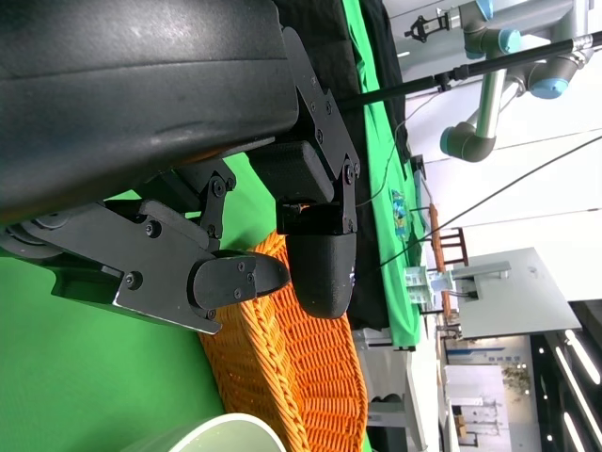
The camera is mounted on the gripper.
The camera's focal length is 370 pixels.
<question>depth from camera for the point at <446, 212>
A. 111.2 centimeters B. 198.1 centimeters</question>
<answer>B</answer>
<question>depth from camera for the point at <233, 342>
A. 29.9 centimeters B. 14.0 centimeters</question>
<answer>A</answer>
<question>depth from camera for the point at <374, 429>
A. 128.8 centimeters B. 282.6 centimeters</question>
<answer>A</answer>
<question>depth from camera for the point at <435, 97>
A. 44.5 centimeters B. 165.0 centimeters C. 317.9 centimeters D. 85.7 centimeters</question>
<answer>B</answer>
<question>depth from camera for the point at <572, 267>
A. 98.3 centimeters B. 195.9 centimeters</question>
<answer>B</answer>
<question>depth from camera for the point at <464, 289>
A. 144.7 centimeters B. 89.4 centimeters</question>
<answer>A</answer>
